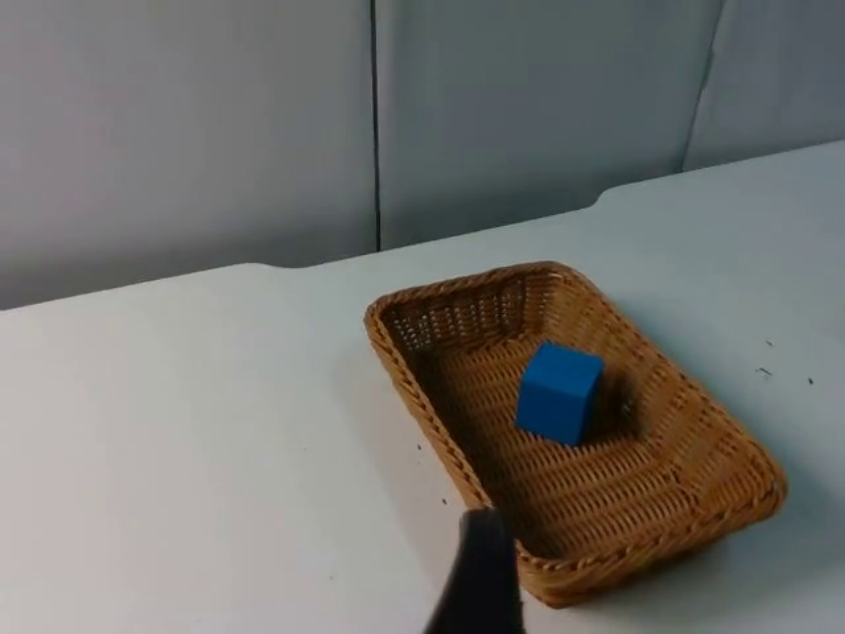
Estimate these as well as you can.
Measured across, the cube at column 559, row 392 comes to 5.4 centimeters.
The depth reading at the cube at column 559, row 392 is 58.2 centimeters.
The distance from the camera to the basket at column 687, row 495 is 57.0 centimeters.
